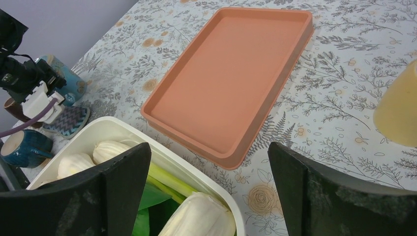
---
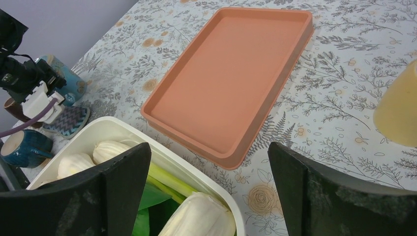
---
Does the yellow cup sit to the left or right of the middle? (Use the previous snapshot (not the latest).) right
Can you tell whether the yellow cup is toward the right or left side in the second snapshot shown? right
